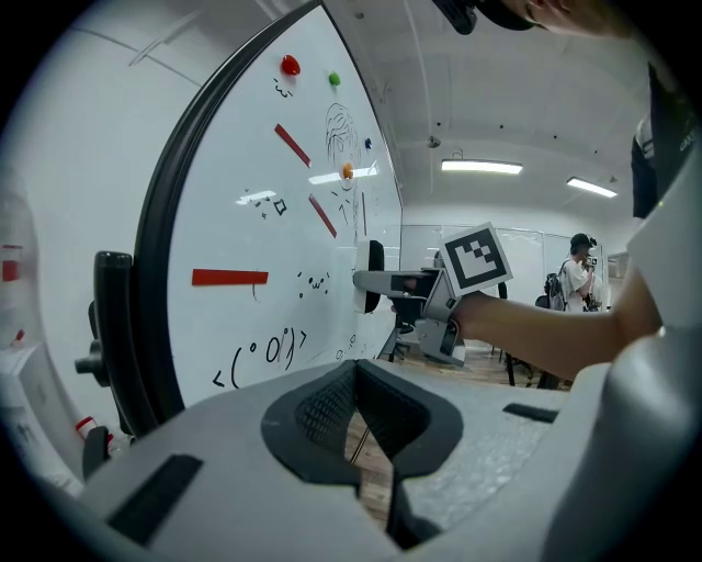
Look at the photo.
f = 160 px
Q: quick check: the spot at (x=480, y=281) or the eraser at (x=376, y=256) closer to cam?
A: The spot at (x=480, y=281)
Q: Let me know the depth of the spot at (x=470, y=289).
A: About 14.5 cm
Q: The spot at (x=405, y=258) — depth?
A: About 308.9 cm
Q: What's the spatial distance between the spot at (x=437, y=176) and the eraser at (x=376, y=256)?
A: About 356.5 cm
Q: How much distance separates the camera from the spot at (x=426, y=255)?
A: About 295.8 cm
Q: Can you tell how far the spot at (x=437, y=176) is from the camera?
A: About 271.8 cm
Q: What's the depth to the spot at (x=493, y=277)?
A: About 13.5 cm
